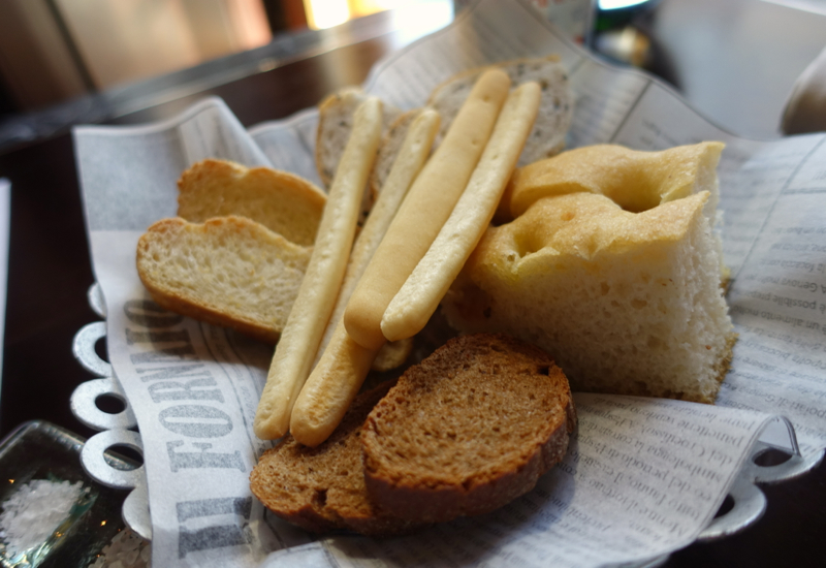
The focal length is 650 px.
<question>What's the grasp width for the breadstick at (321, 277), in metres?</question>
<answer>Close to 0.015 m.</answer>
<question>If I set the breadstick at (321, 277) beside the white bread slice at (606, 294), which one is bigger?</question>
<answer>The breadstick is the bigger object.</answer>
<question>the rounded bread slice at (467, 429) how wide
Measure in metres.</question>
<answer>Something like 0.072 m.</answer>
